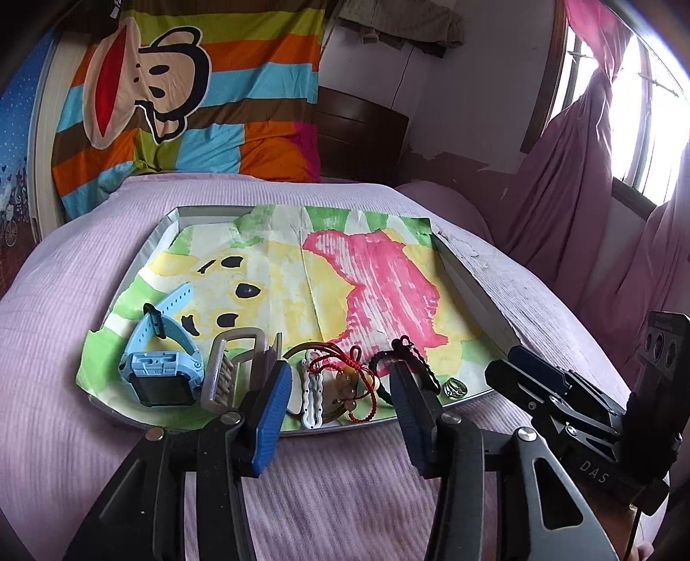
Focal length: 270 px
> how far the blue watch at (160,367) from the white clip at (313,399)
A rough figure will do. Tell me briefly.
Best guess: 9 centimetres.
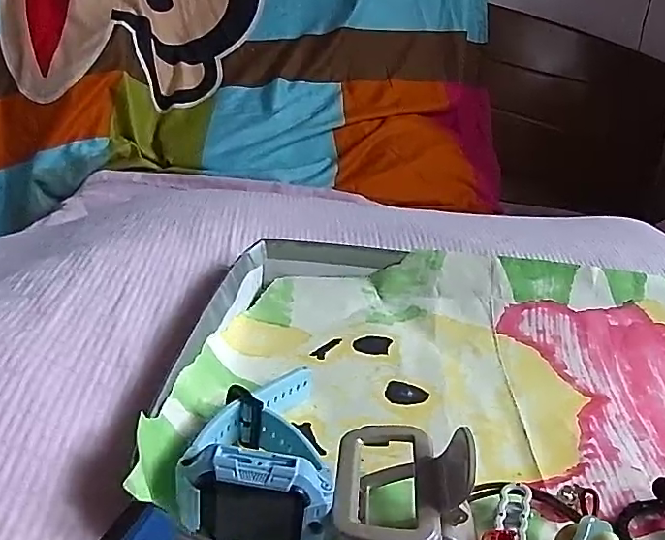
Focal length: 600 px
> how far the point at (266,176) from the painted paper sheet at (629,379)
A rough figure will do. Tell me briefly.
Best guess: 92 centimetres.
